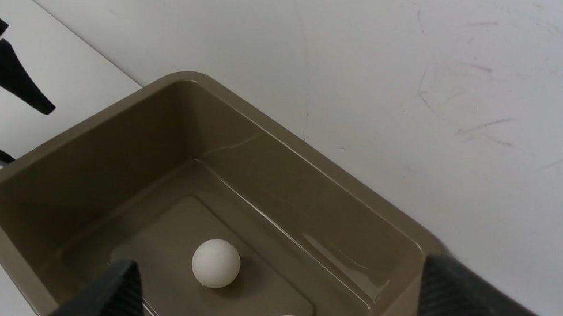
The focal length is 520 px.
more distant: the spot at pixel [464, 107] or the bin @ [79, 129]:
The bin @ [79, 129]
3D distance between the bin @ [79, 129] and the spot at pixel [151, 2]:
14 cm
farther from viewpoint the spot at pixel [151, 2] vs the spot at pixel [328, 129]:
The spot at pixel [151, 2]
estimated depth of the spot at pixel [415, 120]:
33 cm
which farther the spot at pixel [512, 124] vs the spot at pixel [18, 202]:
The spot at pixel [18, 202]
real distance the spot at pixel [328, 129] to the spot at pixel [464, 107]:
12 cm
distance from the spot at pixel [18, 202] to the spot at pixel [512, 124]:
36 cm
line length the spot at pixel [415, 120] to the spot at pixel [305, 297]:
19 cm
